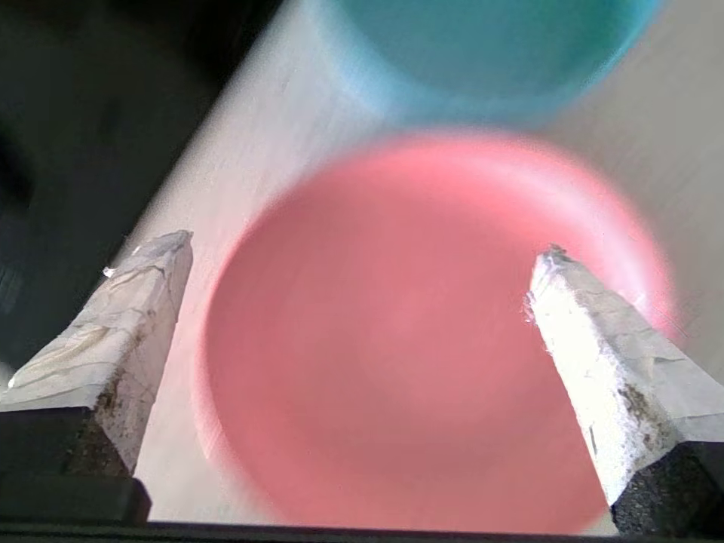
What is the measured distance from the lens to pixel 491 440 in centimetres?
24.9

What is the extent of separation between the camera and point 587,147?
8.48 inches

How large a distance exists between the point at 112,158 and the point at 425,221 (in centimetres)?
15.0

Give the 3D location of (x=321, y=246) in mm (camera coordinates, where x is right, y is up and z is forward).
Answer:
(-19, 12, 226)

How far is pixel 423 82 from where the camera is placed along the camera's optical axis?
21.2 centimetres

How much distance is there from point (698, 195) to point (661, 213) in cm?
1.6

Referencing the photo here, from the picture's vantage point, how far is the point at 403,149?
8.26 inches

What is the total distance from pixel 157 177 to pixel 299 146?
7.0 centimetres

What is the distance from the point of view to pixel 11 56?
208 mm

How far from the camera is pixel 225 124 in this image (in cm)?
22.5

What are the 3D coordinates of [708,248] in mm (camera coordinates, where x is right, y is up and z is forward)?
(149, 10, 227)

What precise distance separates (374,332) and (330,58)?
12.8cm

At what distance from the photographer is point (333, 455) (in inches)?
9.58

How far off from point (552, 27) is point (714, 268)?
0.13 metres

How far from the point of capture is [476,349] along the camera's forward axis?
23.8cm

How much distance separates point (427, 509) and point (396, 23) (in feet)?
0.76

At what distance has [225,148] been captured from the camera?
0.23m

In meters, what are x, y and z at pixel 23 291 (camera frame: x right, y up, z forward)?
(-0.171, -0.010, 0.230)
